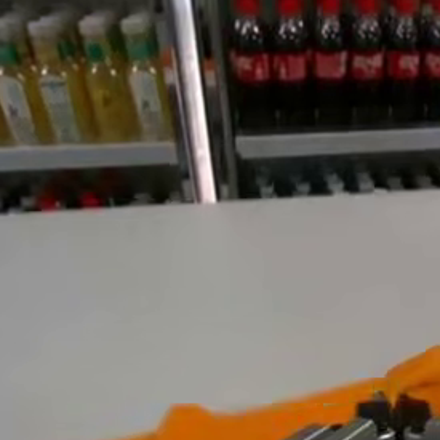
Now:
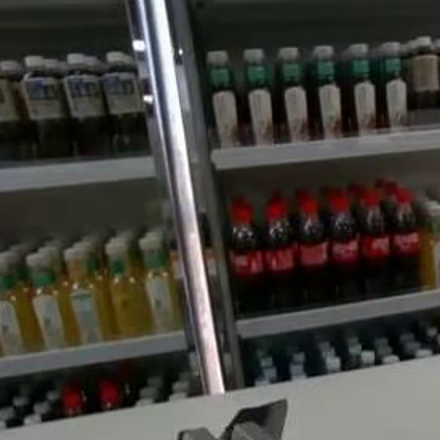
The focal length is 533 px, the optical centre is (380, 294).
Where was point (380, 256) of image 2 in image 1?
[406, 78]
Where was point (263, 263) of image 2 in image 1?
[269, 69]
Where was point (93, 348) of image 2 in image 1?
[70, 149]
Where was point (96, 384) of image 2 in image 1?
[77, 195]
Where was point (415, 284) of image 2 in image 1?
out of view
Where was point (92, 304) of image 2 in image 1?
[65, 96]
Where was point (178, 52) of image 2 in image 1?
out of view
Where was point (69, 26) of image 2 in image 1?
out of view
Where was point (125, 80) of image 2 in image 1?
out of view
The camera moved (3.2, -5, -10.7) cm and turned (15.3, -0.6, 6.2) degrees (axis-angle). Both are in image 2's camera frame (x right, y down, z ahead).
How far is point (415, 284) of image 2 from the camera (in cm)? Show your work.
Match in image 1: out of view, so can't triangulate
Depth ≈ 124.2 cm
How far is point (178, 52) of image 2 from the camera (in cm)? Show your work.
Match in image 1: out of view, so can't triangulate
Depth ≈ 94.2 cm
